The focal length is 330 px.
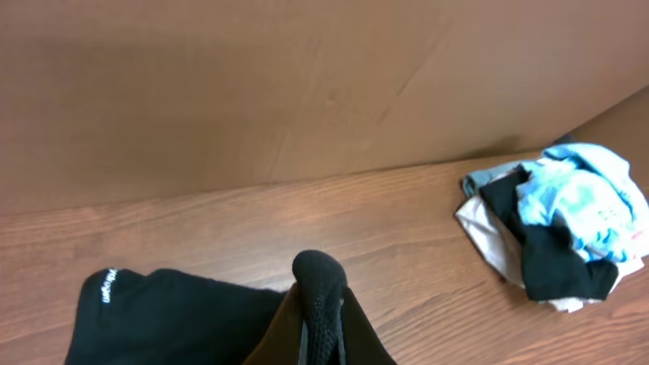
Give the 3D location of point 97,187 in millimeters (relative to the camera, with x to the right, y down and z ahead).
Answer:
(-314, 5, 450)

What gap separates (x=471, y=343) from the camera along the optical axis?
535mm

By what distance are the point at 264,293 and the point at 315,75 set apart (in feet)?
1.03

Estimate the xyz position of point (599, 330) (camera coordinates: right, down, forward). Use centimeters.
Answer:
(51.4, 27.5, 61.2)

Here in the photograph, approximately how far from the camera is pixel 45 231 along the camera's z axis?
459 millimetres

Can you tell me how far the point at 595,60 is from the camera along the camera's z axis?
1.733 feet

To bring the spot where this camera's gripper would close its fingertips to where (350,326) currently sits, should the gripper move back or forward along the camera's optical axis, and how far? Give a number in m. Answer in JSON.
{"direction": "back", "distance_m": 0.027}

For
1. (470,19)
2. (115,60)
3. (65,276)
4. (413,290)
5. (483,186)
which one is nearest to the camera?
(115,60)

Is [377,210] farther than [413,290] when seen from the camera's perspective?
Yes

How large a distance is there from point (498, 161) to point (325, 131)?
20.44 inches

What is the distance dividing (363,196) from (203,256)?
302 millimetres

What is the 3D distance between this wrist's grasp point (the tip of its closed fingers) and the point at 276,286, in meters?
0.43

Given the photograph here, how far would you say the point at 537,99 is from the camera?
0.60m

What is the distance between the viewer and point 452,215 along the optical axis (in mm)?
662

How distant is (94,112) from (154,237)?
22.8cm

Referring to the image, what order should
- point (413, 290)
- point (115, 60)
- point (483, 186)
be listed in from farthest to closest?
point (483, 186) → point (413, 290) → point (115, 60)

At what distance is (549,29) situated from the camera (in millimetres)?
413

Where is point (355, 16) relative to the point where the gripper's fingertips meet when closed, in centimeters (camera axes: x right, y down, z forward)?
(2.9, -19.1, 21.4)

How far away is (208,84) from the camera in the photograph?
336 mm

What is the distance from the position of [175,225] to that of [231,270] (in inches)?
4.45

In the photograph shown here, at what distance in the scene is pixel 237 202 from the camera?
1.833 feet

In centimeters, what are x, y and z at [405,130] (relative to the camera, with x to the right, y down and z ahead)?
(13.2, -8.8, 54.8)

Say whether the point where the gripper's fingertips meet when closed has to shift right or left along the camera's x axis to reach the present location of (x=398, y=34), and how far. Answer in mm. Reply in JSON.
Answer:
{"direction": "right", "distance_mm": 77}

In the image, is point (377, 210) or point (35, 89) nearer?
point (35, 89)

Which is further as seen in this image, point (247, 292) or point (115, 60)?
point (247, 292)

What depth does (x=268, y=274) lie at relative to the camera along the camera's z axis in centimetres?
50.9

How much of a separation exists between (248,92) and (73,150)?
21.1cm
